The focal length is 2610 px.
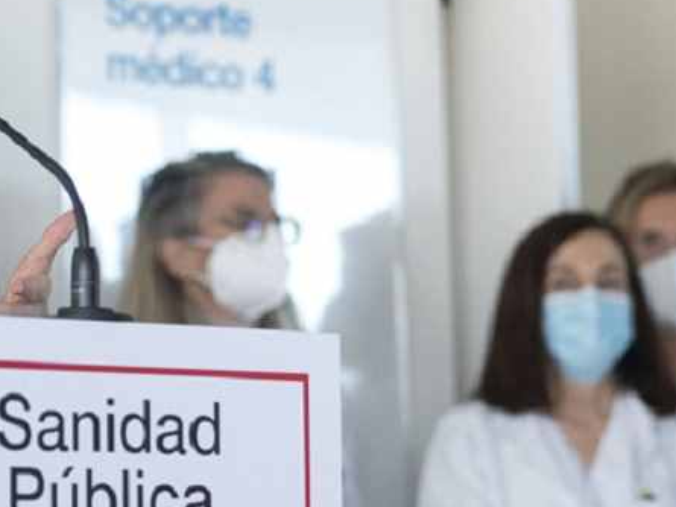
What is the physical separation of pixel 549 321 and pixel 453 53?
3.40 feet

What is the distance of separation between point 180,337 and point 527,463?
143 inches

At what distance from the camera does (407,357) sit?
608cm

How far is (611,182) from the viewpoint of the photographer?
8592 mm

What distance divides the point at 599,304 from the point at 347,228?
670 mm

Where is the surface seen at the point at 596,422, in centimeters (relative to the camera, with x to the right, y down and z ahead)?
(55, 36, 559)

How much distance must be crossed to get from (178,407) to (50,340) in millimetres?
112

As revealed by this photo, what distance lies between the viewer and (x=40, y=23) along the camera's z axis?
544 cm

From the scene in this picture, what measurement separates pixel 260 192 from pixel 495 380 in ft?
2.14

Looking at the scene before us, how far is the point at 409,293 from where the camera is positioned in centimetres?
613

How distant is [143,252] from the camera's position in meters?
5.39

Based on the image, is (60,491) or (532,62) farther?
(532,62)

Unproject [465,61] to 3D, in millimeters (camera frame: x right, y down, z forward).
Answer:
(308, -465, 6338)

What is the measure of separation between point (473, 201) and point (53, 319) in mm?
4595

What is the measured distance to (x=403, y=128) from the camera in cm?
606

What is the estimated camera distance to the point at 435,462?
5534mm

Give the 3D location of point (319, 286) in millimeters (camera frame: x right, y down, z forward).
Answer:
(-41, 73, 5859)

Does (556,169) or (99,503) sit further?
(556,169)

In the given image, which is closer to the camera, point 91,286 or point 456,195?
point 91,286

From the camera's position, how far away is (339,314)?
19.4ft

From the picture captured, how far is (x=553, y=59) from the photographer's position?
6.14 metres
